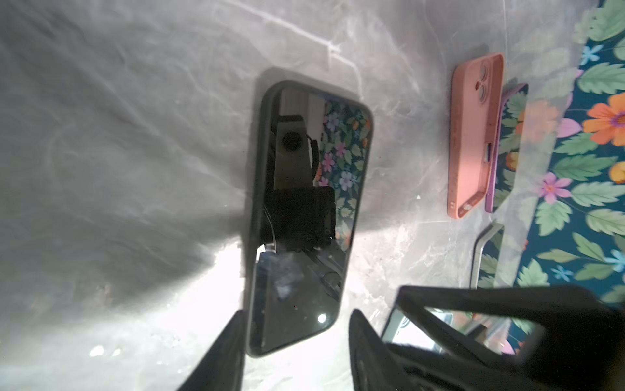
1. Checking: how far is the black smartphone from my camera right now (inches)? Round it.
about 5 inches
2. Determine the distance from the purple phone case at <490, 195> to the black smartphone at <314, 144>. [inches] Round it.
about 12 inches
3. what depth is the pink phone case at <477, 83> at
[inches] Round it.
about 8 inches
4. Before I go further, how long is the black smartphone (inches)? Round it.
about 6 inches
